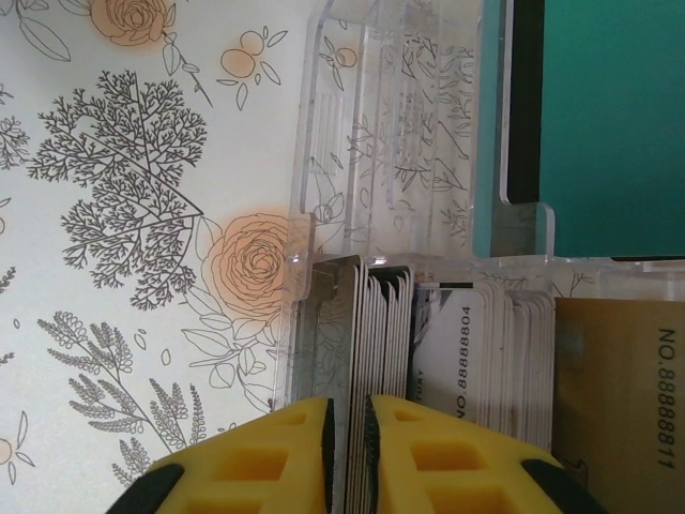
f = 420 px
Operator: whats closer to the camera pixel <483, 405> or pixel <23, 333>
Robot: pixel <483, 405>
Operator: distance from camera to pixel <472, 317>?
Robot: 0.088 m
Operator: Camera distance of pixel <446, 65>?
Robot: 0.175 m
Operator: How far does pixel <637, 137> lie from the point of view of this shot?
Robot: 0.091 m
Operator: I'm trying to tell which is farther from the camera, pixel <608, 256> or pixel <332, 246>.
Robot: pixel <332, 246>
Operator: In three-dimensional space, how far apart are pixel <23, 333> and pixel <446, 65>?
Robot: 0.188 m
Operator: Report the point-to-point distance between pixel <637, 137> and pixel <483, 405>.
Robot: 0.068 m
